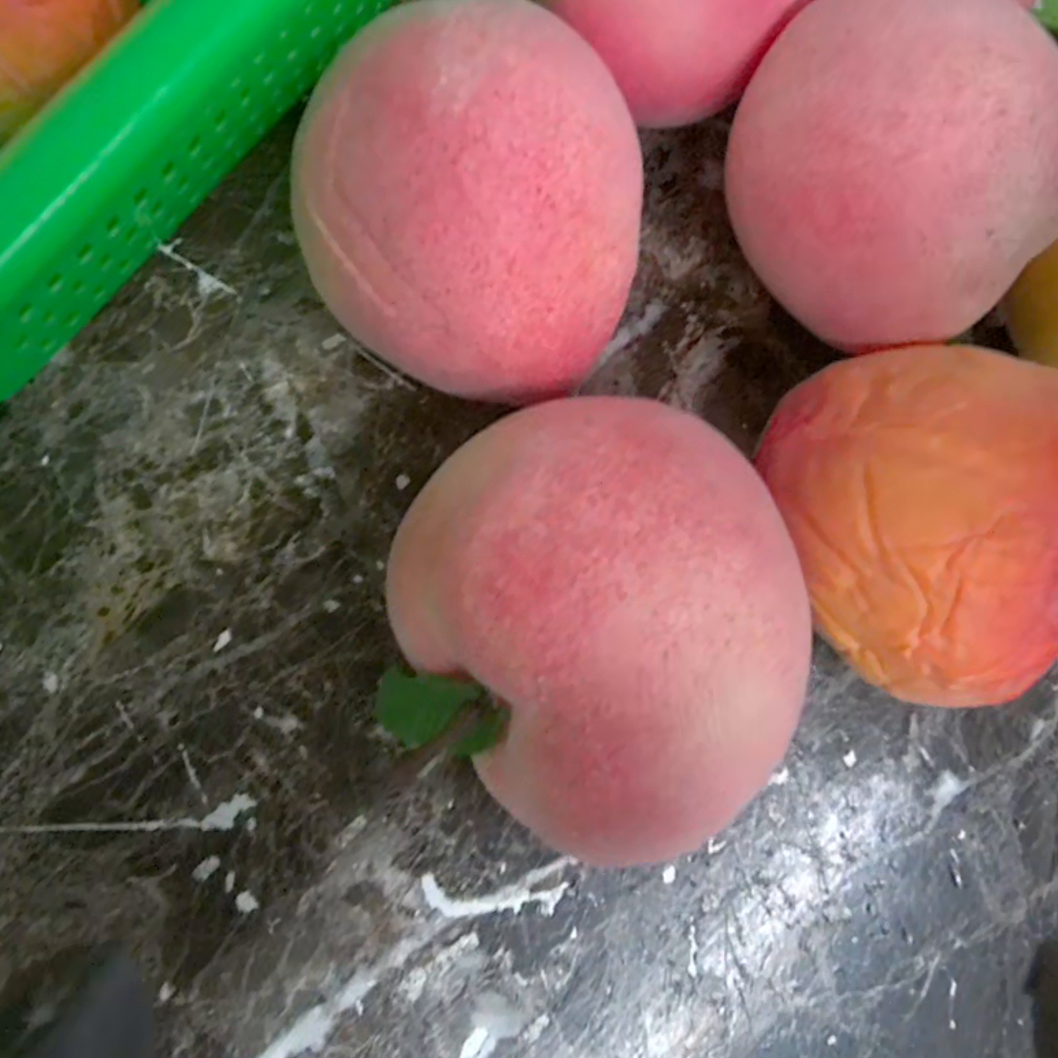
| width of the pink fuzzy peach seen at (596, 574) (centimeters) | 5.9 |
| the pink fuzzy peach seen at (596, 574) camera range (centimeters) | 14.8 |
